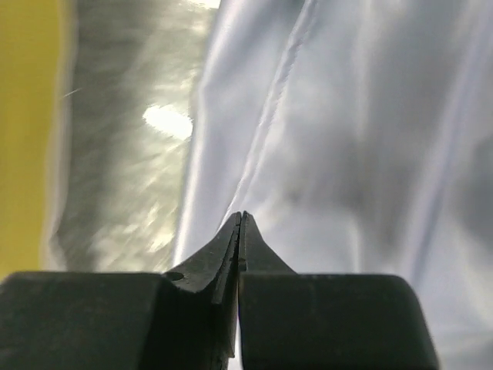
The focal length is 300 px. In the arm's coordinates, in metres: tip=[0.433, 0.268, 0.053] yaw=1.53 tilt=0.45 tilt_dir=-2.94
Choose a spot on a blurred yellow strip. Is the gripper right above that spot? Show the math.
Blurred yellow strip: at (27, 116)
Spot straight below the gripper: (251, 189)
Error right in the picture ≈ -0.118 m
Error up in the picture ≈ 0.045 m
Picture right, in the arm's axes = (cos(yaw), sin(yaw)) = (cos(1.53), sin(1.53)) = (0.041, 0.999)
Picture up, in the arm's axes = (-sin(yaw), cos(yaw)) = (-0.999, 0.041)
Move = error right × picture right + error up × picture up = -0.118 × (0.041, 0.999) + 0.045 × (-0.999, 0.041) = (-0.050, -0.116) m
Target = tip + move = (0.433, 0.268) + (-0.050, -0.116) = (0.383, 0.152) m
Distance to move = √((-0.050)² + (-0.116)²) = 0.126 m
Lined up (within 0.02 m)? 0.126 ≥ 0.02, so no
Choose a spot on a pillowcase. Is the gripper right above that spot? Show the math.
Pillowcase: at (347, 154)
Spot straight below the gripper: (251, 189)
Error right in the picture ≈ 0.053 m
Error up in the picture ≈ 0.024 m
Picture right, in the arm's axes = (cos(yaw), sin(yaw)) = (cos(1.53), sin(1.53)) = (0.041, 0.999)
Picture up, in the arm's axes = (-sin(yaw), cos(yaw)) = (-0.999, 0.041)
Move = error right × picture right + error up × picture up = 0.053 × (0.041, 0.999) + 0.024 × (-0.999, 0.041) = (-0.022, 0.054) m
Target = tip + move = (0.433, 0.268) + (-0.022, 0.054) = (0.411, 0.322) m
Distance to move = √((-0.022)² + 0.054²) = 0.058 m
Lined up (within 0.02 m)? 0.058 ≥ 0.02, so no
